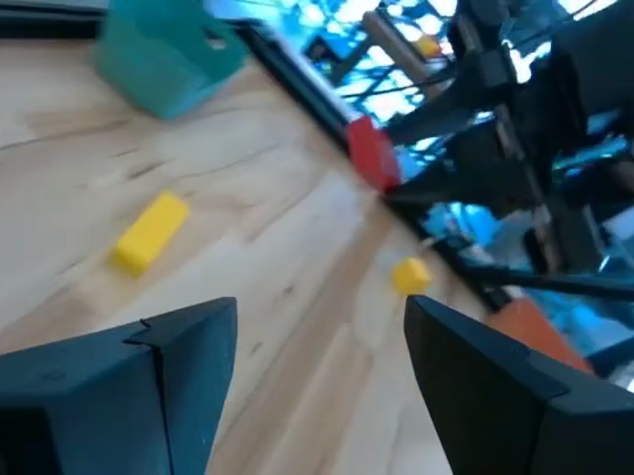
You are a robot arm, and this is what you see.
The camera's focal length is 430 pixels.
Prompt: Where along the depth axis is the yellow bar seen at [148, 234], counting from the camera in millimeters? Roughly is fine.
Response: 283

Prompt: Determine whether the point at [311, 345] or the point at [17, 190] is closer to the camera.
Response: point at [17, 190]

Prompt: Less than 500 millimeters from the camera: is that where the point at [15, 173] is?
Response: yes

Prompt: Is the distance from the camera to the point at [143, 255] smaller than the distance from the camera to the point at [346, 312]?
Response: yes

